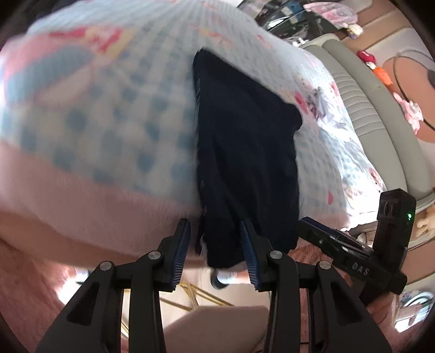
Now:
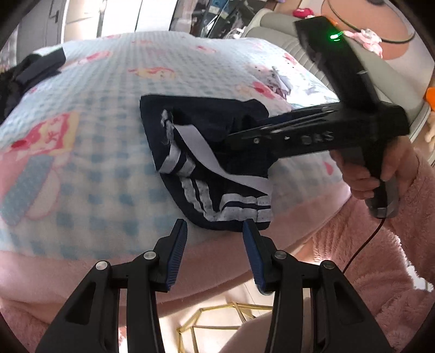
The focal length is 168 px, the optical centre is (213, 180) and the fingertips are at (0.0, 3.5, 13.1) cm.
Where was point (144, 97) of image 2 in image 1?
[203, 51]
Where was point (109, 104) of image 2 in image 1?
[166, 40]
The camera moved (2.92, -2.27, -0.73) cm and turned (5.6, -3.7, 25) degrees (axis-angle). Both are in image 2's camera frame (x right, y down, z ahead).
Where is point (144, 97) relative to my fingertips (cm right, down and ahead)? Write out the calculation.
Same point in image 1: (203, 51)
Lens distortion: too large to triangulate
Depth by eye ≈ 21.1 cm
Right of the camera ≈ -10.1 cm
Down from the camera ≈ -12.1 cm
From the fingertips = (right, down, depth) − fingertips = (-10.1, -12.1, 21.1) − (0.0, 3.5, 13.1) = (-10.1, -15.6, 8.0) cm
Is that point where the fingertips would close? no
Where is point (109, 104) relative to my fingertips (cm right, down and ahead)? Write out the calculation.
Same point in image 1: (166, 40)
Lens distortion: too large to triangulate
Depth by eye ≈ 20.9 cm
Right of the camera ≈ -16.5 cm
Down from the camera ≈ -12.0 cm
From the fingertips = (right, down, depth) − fingertips = (-16.5, -12.0, 20.9) − (0.0, 3.5, 13.1) = (-16.5, -15.5, 7.8) cm
Is that point where the fingertips would close? no
